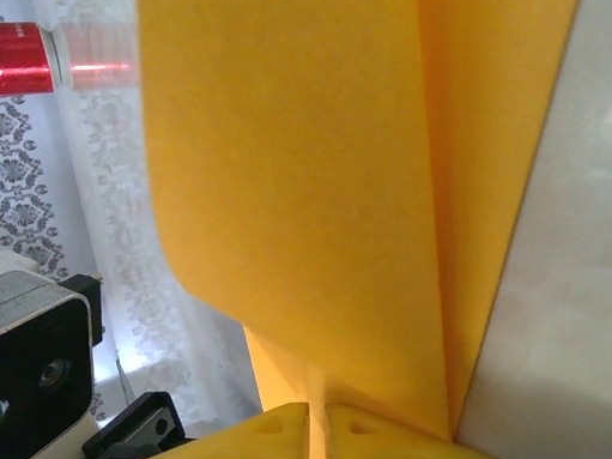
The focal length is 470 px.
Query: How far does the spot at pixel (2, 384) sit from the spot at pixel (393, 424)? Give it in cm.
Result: Roughly 9.7 cm.
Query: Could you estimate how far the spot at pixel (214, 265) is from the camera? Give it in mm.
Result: Around 78 mm.
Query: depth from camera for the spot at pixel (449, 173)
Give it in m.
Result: Somewhere near 0.061 m.
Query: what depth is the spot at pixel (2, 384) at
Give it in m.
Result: 0.115 m.
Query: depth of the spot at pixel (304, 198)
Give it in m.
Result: Approximately 0.070 m.
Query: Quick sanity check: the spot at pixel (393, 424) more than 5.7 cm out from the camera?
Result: Yep.
